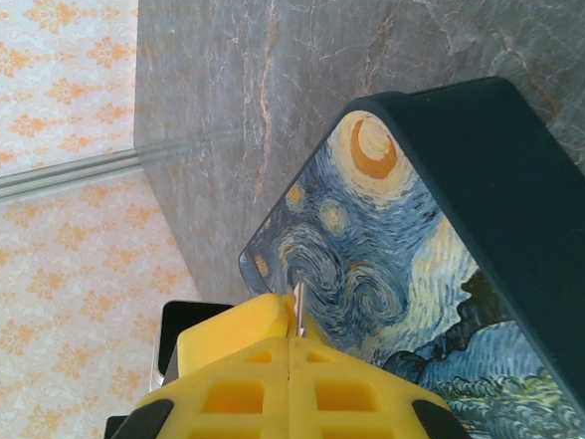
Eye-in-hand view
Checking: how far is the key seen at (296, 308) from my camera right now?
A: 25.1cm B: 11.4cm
B: 11.4cm
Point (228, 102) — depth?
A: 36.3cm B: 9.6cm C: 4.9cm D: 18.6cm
A: 36.3cm
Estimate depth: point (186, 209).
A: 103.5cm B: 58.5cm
B: 58.5cm
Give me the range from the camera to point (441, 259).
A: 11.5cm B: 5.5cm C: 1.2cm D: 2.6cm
A: 11.5cm
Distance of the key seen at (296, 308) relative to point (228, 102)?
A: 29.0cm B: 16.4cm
A: 29.0cm
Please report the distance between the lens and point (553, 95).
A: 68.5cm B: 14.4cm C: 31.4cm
B: 14.4cm
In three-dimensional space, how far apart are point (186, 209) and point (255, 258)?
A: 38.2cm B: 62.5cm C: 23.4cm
A: 38.2cm
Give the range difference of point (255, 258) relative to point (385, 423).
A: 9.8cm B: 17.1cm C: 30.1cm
B: 17.1cm
